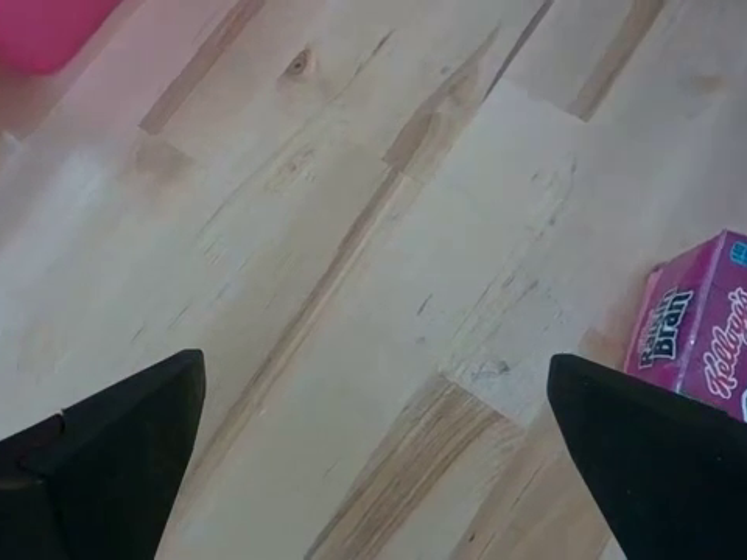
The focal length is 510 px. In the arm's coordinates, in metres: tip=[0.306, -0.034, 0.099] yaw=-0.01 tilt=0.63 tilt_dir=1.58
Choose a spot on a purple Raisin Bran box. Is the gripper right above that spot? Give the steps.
Purple Raisin Bran box: at (727, 347)
Spot straight below the gripper: (362, 399)
Gap right in the image: about 0.114 m
Gap up in the image: about 0.012 m
Image right, in the arm's axes = (cos(yaw), sin(yaw)) = (cos(-0.01), sin(-0.01)) = (1.000, -0.010)
Image up, in the arm's axes = (-sin(yaw), cos(yaw)) = (0.010, 1.000)
Move = gap right * image right + gap up * image up = 0.114 * (1.000, -0.010) + 0.012 * (0.010, 1.000) = (0.114, 0.011) m
Goal = tip + move = (0.306, -0.034) + (0.114, 0.011) = (0.420, -0.023) m
Distance to move = sqrt(0.114^2 + 0.011^2) = 0.115 m
Lined up (within 0.02 m)? 0.115 >= 0.02, so no
